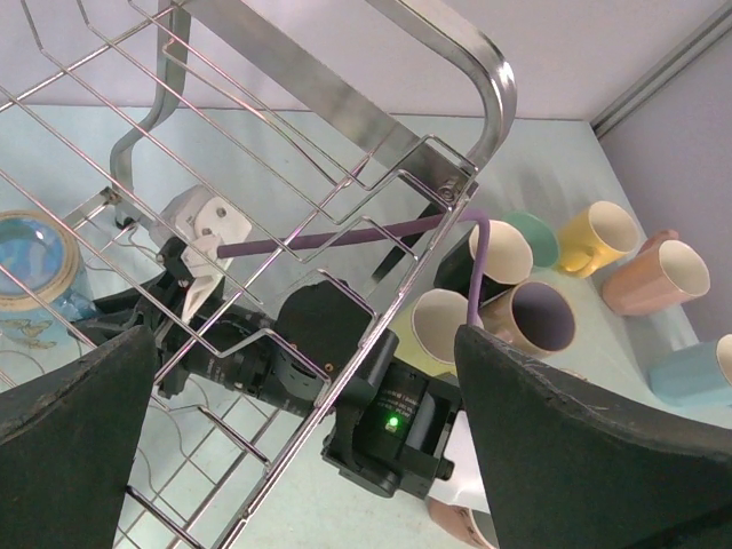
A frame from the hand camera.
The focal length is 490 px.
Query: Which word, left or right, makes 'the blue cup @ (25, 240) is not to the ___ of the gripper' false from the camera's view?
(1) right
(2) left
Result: 2
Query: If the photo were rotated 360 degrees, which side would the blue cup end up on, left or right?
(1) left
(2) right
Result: 1
